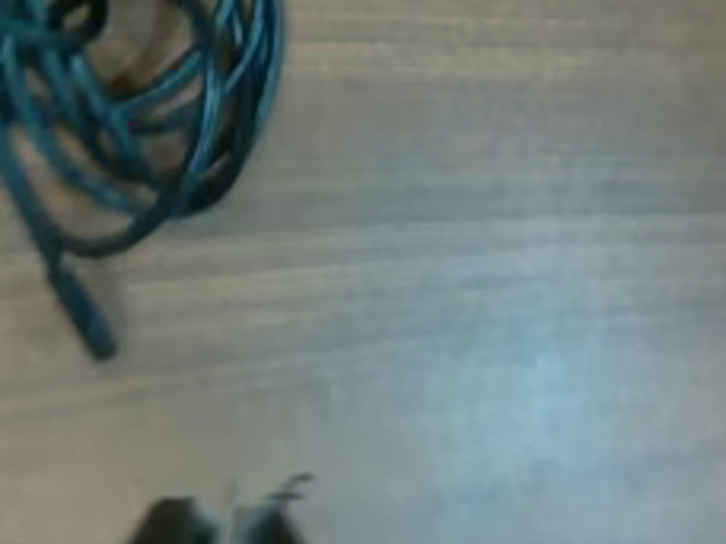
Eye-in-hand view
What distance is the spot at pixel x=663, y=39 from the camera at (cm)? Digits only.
43.2
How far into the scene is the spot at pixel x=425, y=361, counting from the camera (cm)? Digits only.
37.4
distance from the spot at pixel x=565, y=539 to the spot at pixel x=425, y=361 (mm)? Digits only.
90
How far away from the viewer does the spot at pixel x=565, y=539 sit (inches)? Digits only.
15.9
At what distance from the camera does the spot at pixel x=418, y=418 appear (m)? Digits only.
0.372
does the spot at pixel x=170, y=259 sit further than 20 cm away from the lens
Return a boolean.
True
